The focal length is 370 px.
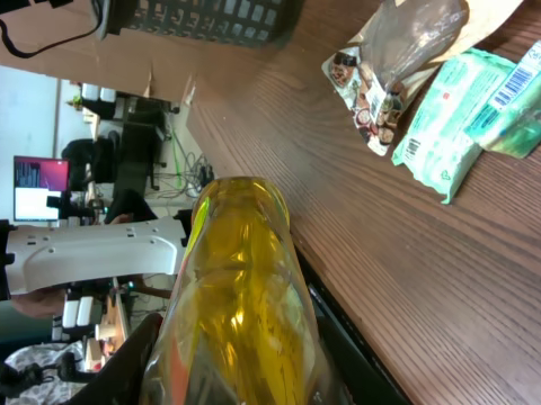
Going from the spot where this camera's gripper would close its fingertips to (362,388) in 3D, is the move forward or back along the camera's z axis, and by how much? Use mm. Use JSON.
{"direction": "back", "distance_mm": 35}

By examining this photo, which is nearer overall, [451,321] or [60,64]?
[451,321]

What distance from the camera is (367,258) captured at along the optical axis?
16.85 inches

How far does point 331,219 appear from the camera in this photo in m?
0.483

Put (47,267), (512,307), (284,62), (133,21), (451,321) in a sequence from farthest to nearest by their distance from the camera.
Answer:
(284,62) > (133,21) > (47,267) > (451,321) > (512,307)

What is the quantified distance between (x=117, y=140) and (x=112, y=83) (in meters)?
1.568

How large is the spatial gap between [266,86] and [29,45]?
1.711ft

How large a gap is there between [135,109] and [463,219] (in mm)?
2307

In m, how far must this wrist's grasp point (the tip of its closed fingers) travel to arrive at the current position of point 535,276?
0.285

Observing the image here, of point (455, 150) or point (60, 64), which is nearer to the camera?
point (455, 150)

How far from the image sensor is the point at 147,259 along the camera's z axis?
448 millimetres

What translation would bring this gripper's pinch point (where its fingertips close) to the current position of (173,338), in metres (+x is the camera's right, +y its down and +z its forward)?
(-0.016, -0.005, -0.016)

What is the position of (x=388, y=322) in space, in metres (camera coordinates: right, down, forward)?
(0.126, 0.129, 0.398)

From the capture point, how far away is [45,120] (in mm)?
2585

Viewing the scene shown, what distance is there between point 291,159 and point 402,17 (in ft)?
0.839

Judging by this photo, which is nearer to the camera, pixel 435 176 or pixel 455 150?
pixel 455 150

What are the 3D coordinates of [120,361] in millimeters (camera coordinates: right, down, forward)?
(-28, 30, 66)

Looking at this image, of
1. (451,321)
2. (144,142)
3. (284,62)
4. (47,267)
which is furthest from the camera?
(144,142)

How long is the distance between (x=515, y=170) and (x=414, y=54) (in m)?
0.137

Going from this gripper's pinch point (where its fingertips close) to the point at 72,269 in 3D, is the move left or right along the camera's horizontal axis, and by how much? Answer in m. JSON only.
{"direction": "left", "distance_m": 0.220}

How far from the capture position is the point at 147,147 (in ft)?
7.902

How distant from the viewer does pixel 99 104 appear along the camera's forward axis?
1.457 meters

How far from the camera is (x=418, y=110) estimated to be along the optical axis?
35.0cm

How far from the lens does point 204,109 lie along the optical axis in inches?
34.64

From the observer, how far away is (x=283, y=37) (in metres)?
0.603

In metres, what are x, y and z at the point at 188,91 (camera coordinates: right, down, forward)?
(-0.223, -0.302, 0.980)

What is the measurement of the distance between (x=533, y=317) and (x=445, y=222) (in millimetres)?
101
